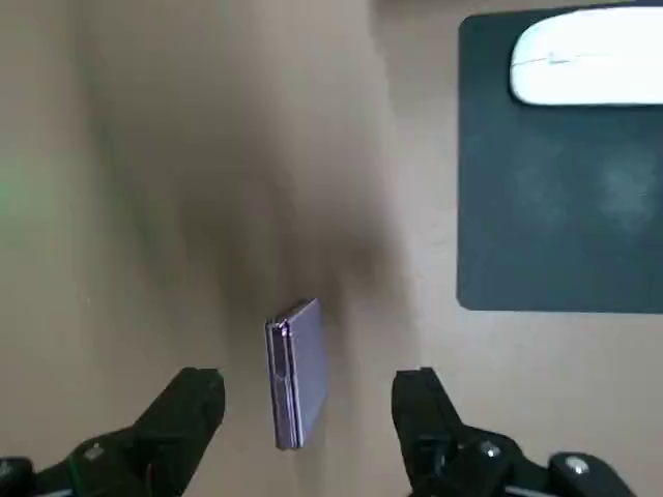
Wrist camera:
Q: Is the phone located at (294, 373) in front of point (500, 304), as seen from the camera? Answer yes or no.
A: yes
Q: From where this photo was taken, how far away is point (383, 93)?
A: 29.0 centimeters
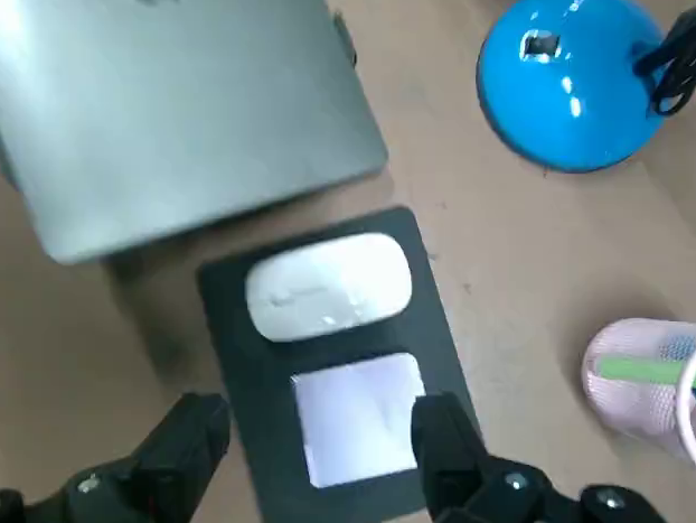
Q: Is the blue desk lamp located at (570, 77) in front of the silver laptop located at (178, 105), as seen from the camera? Answer yes or no.
A: no
Q: From where this photo was taken, how far away is the white mouse located at (329, 285)?
A: 28.4 centimeters
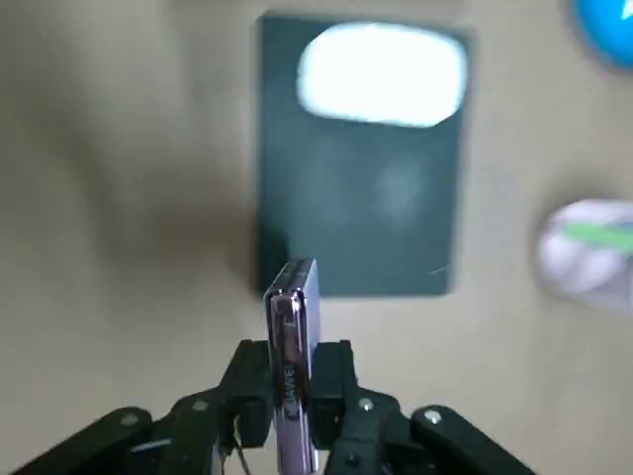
Q: From where this photo was taken, how far away is point (575, 347)?
A: 33.1 centimeters
